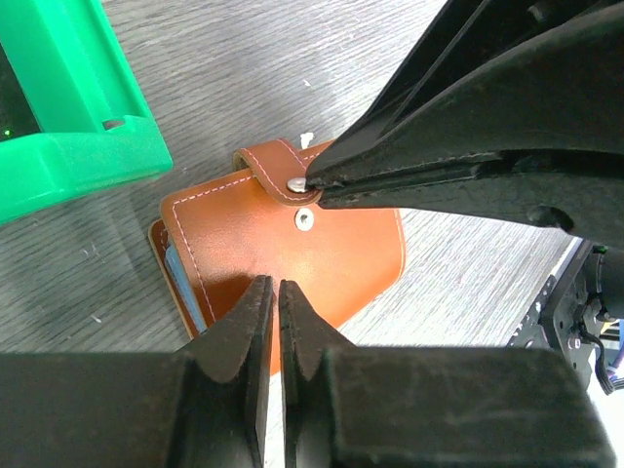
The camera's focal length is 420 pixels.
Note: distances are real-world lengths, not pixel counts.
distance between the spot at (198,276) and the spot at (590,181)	4.2 inches
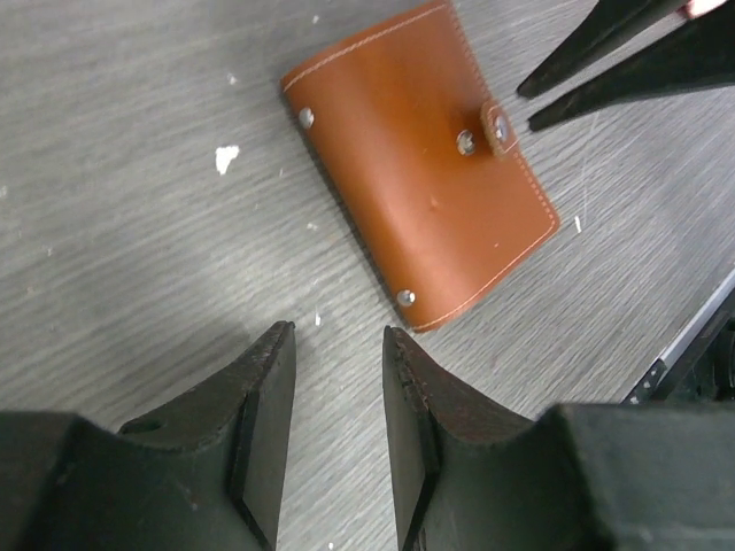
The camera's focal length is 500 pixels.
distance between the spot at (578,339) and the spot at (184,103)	8.3 inches
